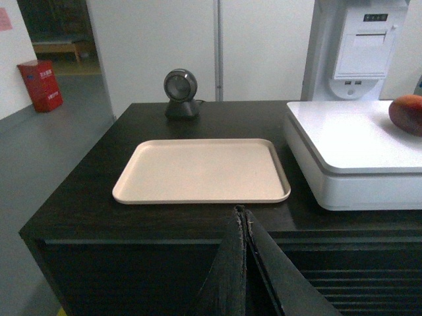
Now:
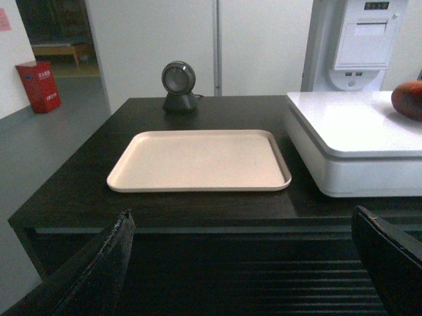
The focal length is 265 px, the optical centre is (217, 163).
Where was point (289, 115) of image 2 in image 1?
[289, 125]
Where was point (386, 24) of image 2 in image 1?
[384, 35]
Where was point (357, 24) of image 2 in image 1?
[357, 35]
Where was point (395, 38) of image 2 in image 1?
[393, 48]
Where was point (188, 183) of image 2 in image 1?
[191, 194]
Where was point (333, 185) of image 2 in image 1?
[331, 199]
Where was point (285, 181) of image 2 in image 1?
[285, 193]
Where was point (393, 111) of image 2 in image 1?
[390, 123]
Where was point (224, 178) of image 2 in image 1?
[226, 190]
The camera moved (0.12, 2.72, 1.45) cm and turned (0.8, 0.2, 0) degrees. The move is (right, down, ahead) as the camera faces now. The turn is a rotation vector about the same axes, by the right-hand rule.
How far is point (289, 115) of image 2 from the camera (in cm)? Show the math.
In image 1: (289, 125)
Lens distortion: small
Without the rotation = (289, 125) rotated by (-0.8, -0.2, 0) degrees = (288, 129)
Disparity in y = 129 − 115 = 14 px
Pixels from centre = 129 − 163 = -34 px
Depth = (focal length × move down − pixels from centre × move ahead) / disparity = (265 × 2.72 − (-34) × 1.45) / 14 = (720.8 − (-49.3)) / 14 = 770.1 / 14 = 55.0 cm
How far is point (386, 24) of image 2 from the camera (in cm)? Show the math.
In image 1: (384, 35)
Lens distortion: small
Without the rotation = (384, 35) rotated by (-0.8, -0.2, 0) degrees = (382, 40)
Disparity in y = 40 − 24 = 16 px
Pixels from centre = 40 − 163 = -123 px
Depth = (focal length × move down − pixels from centre × move ahead) / disparity = (265 × 2.72 − (-123) × 1.45) / 16 = (720.8 − (-178.35)) / 16 = 899.15 / 16 = 56.2 cm
